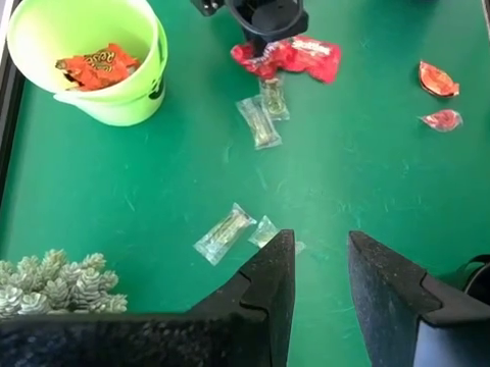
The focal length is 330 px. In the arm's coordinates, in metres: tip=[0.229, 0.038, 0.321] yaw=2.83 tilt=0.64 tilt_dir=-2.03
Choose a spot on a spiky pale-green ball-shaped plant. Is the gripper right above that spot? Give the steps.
Spiky pale-green ball-shaped plant: at (52, 285)
Spot straight below the gripper: (274, 272)
Offset right in the image ≈ -0.198 m
Offset up in the image ≈ -0.015 m
Image right, in the arm's axes = (cos(yaw), sin(yaw)) = (cos(2.83), sin(2.83)) = (-0.952, 0.307)
Image up, in the arm's axes = (-sin(yaw), cos(yaw)) = (-0.307, -0.952)
Move = offset right × image right + offset up × image up = -0.198 × (-0.952, 0.307) + (-0.015) × (-0.307, -0.952) = (0.193, -0.047) m
Goal = tip + move = (0.229, 0.038) + (0.193, -0.047) = (0.422, -0.009) m
Length of the move = √(0.193² + (-0.047)²) = 0.199 m
Lined up (within 0.02 m)? 0.199 ≥ 0.02, so no
